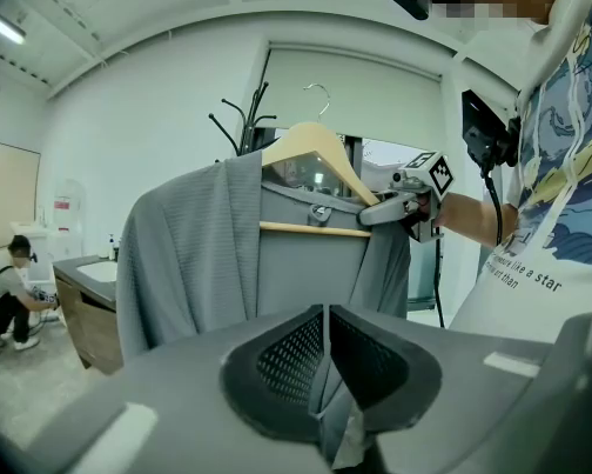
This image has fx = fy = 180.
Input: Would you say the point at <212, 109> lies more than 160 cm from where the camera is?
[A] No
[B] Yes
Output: A
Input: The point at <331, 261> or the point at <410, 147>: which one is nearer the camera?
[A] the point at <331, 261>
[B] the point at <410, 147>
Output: A
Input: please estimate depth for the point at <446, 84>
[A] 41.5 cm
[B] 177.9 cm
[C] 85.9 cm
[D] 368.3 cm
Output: C
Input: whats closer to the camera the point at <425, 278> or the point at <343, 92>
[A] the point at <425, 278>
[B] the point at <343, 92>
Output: B
